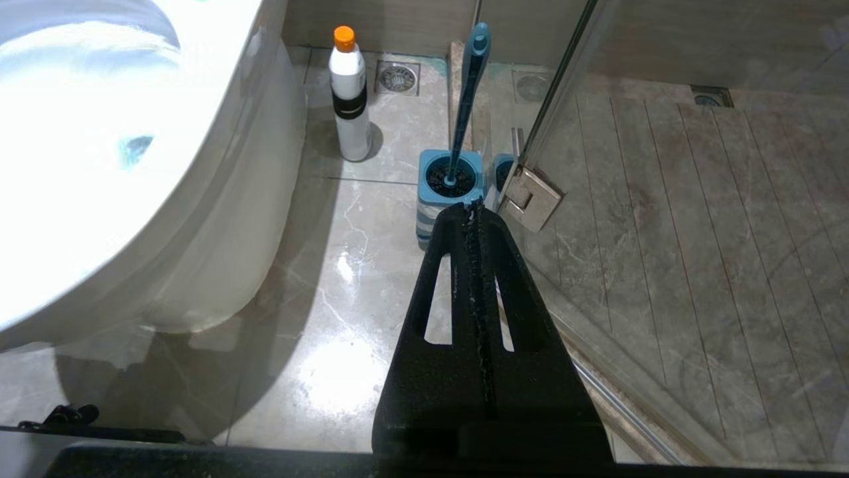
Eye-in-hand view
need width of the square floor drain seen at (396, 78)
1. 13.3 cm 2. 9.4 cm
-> 2. 9.4 cm
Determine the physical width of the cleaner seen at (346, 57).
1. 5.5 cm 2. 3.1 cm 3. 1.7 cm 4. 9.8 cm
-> 1. 5.5 cm
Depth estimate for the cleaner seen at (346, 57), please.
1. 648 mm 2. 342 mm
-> 1. 648 mm
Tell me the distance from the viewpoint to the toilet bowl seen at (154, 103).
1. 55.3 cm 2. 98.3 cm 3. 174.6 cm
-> 1. 55.3 cm
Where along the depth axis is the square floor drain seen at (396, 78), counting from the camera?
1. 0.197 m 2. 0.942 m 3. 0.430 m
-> 2. 0.942 m
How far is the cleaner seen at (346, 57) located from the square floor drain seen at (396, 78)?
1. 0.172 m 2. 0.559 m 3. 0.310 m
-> 3. 0.310 m
